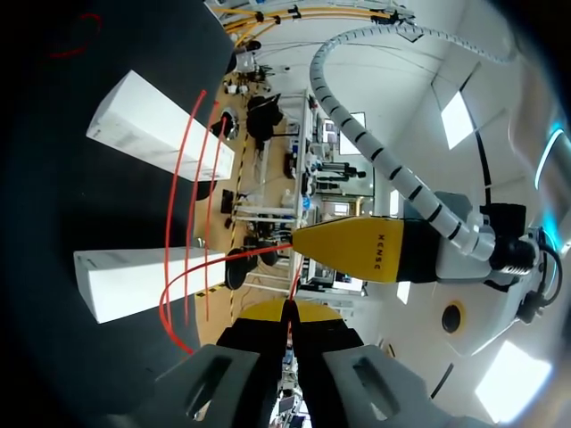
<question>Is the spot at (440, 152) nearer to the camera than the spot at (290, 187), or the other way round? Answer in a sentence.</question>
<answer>The spot at (440, 152) is the nearer one.</answer>
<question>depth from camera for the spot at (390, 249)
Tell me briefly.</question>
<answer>Maybe 0.07 m.</answer>
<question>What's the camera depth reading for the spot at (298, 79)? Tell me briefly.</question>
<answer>About 2.34 m from the camera.</answer>
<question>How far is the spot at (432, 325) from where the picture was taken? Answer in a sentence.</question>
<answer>The spot at (432, 325) sits about 1.67 m away.</answer>
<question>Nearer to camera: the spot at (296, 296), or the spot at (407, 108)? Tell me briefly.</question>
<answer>Closer: the spot at (407, 108)</answer>
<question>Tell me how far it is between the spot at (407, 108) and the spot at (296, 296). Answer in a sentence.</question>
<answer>I get 4.97 m.</answer>
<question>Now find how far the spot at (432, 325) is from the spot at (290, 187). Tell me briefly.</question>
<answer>Just about 3.94 m.</answer>
